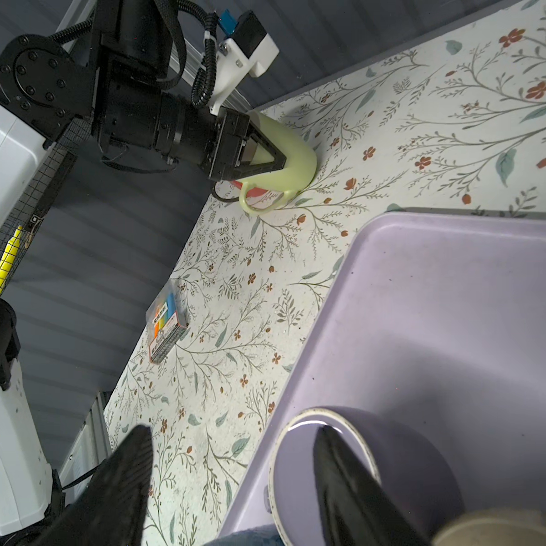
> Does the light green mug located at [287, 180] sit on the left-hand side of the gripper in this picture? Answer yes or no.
no
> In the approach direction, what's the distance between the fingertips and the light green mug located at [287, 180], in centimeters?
34.9 centimeters
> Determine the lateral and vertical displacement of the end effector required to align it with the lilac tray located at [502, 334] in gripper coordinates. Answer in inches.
right 7.1 inches and down 1.6 inches
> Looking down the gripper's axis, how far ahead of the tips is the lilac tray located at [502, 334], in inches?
3.8 inches
